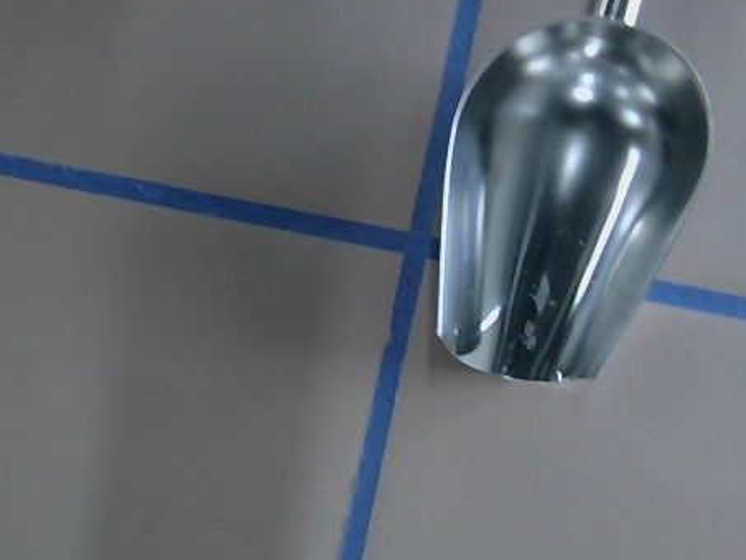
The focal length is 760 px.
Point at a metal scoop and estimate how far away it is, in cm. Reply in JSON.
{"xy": [580, 132], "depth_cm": 29.7}
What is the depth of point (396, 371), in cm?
33.8
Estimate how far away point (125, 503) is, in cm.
34.4
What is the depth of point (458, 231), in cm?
30.9
